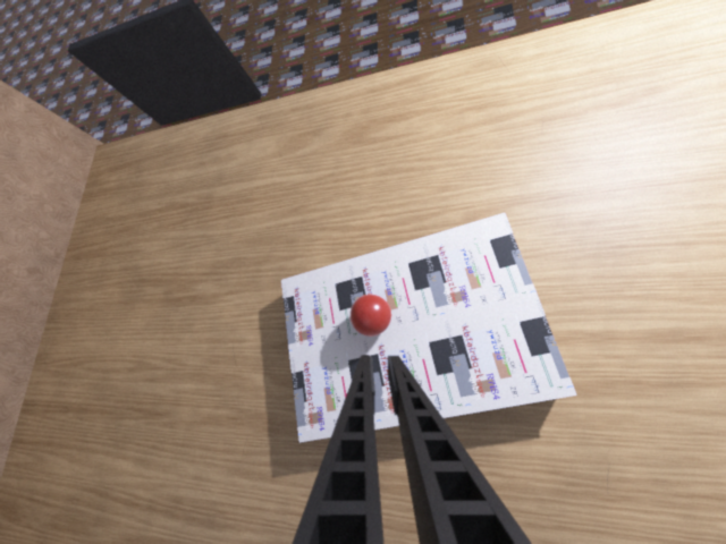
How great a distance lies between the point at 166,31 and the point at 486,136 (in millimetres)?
1458

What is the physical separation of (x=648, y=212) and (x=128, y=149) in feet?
2.53

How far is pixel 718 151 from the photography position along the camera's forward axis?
0.983 feet

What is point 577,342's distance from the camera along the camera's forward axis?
291mm

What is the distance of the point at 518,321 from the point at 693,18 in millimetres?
392

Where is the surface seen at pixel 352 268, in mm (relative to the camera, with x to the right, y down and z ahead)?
(-12, -4, 340)

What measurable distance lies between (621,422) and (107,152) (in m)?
0.85

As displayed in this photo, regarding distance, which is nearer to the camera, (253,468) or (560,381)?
(560,381)

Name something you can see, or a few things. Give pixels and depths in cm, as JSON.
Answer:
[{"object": "ball", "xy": [370, 315], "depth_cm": 27.9}, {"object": "book", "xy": [436, 328], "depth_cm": 29.7}]

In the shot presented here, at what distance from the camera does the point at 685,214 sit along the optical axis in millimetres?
293

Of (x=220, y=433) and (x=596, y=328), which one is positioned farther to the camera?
(x=220, y=433)

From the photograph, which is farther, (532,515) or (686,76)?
(686,76)

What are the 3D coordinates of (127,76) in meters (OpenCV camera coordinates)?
(-1.055, -0.877, 1.409)

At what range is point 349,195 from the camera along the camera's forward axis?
40.7cm

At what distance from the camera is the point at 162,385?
411 mm

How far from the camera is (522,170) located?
1.148 feet

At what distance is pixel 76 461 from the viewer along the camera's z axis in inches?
16.46

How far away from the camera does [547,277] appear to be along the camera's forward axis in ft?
1.03
